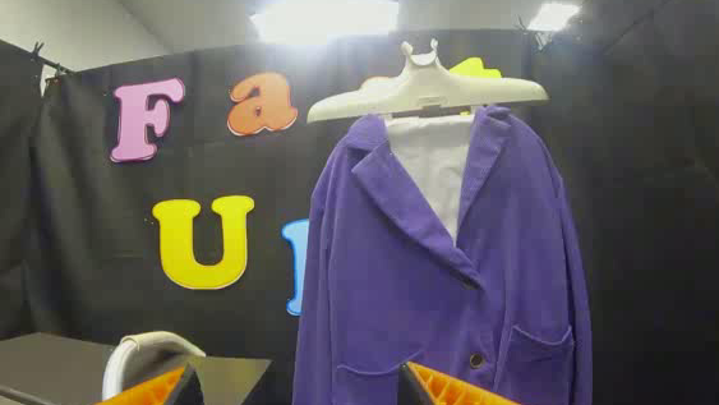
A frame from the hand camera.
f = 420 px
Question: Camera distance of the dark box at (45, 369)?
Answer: 440 mm

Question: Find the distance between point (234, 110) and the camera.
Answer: 1196 mm

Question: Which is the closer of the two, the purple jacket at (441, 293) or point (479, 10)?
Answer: the purple jacket at (441, 293)

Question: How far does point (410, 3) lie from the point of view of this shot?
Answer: 2883 mm

